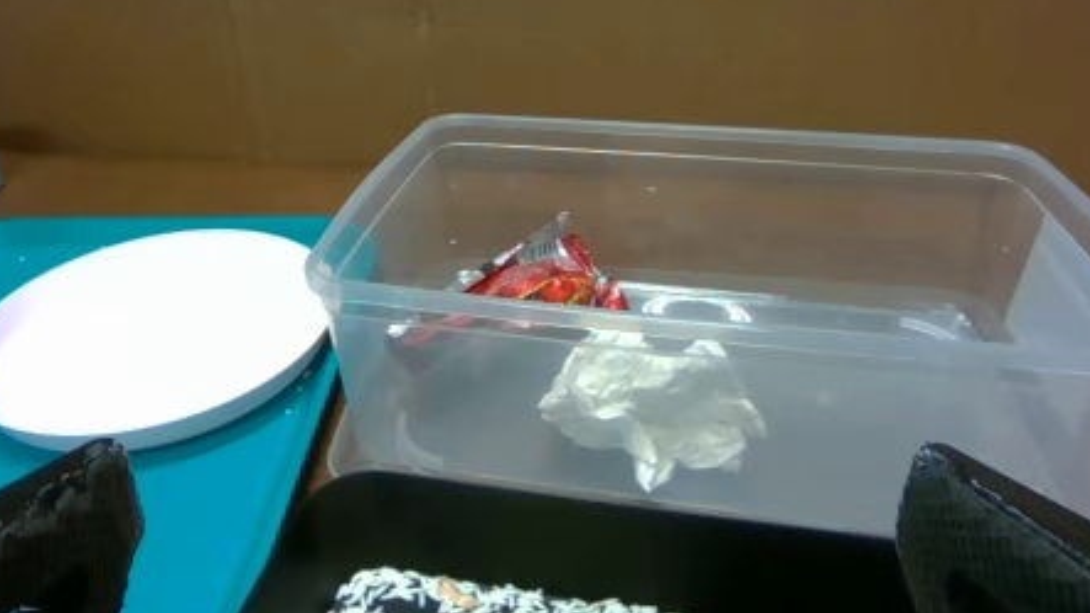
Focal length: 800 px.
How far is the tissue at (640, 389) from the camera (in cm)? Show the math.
Real span: about 7.6 cm
Opposite edges: (575, 347), (740, 455)
Span in the image = sqrt((740 - 575)^2 + (455 - 347)^2) = 197 px
Depth = focal length * real span / span in the image = 800 * 7.6 / 197 = 30.9 cm
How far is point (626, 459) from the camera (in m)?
0.312
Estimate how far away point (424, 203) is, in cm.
42.1
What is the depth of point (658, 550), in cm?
26.8
